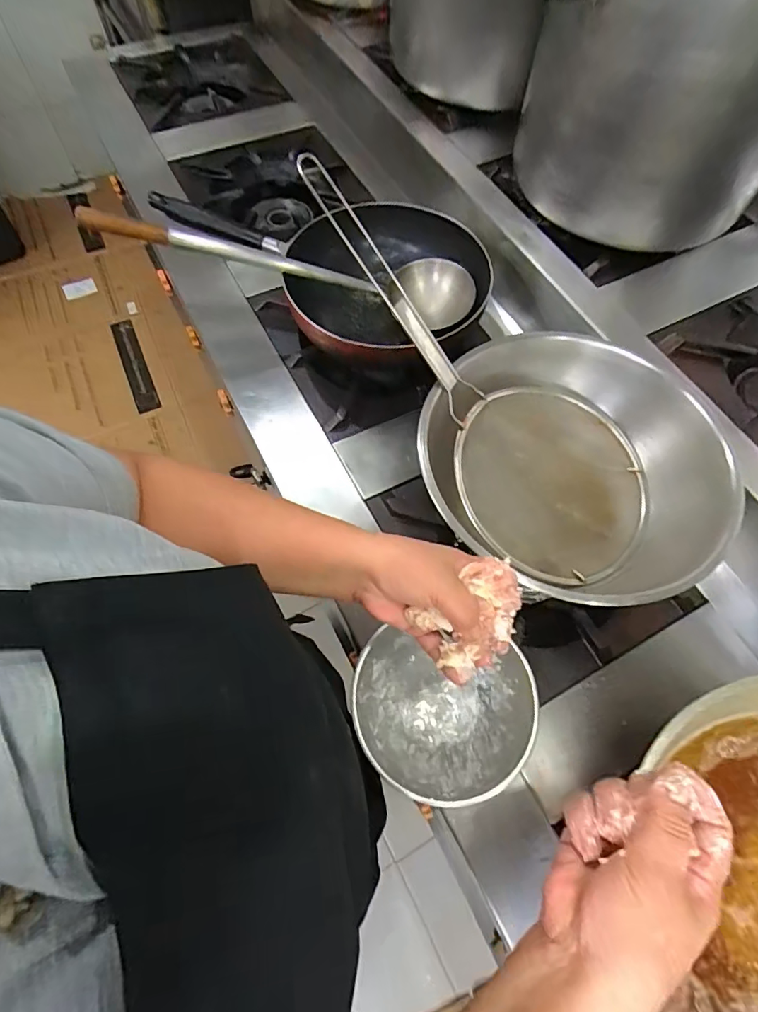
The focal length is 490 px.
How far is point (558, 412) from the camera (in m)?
0.47
